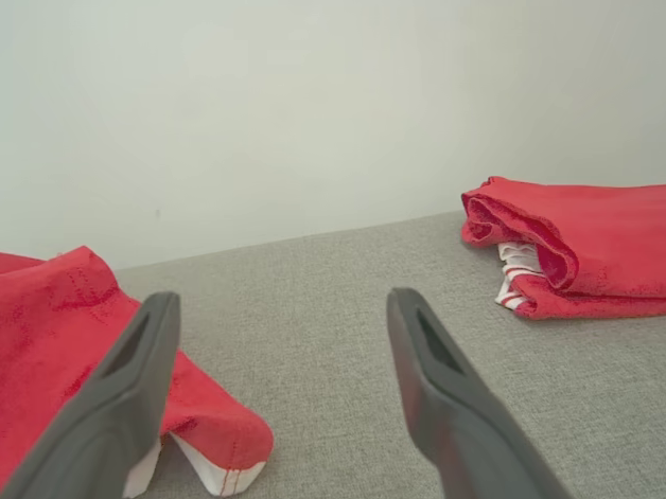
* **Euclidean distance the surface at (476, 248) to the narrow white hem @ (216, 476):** 25.7 cm
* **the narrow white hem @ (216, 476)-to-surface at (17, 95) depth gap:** 33.8 cm
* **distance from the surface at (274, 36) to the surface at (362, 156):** 15.5 cm
